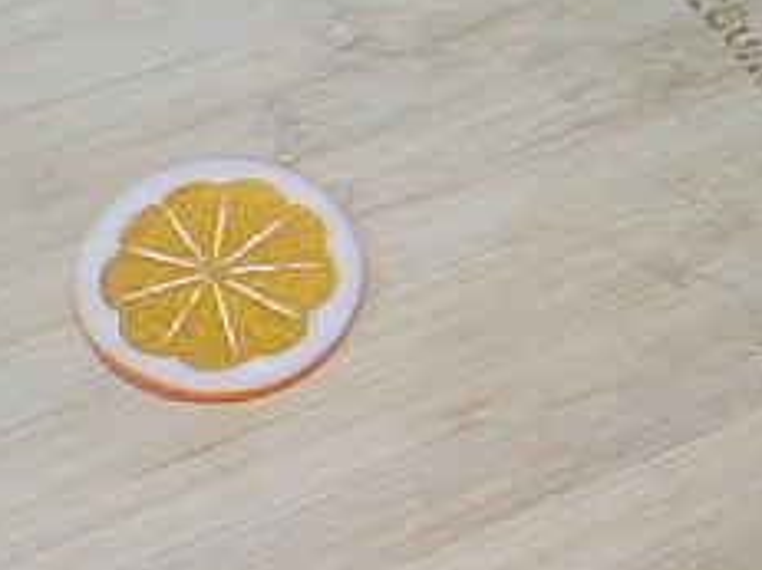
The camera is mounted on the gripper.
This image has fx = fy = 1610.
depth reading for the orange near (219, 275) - 31.8 centimeters.
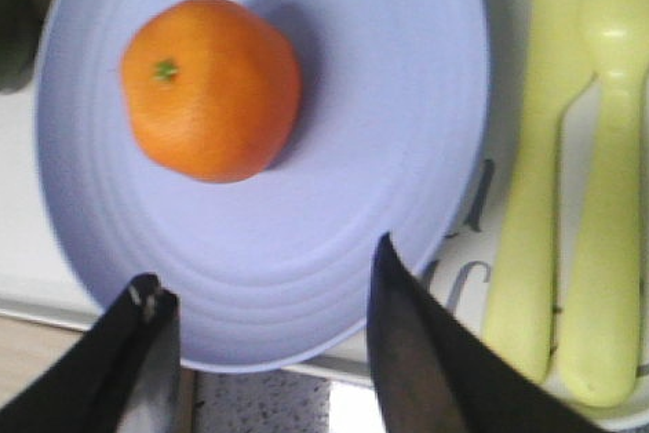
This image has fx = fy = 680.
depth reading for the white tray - 37.8 centimeters.
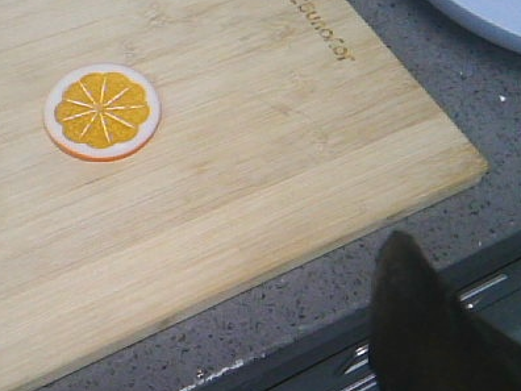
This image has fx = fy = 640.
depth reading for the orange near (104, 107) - 31.7 centimeters.
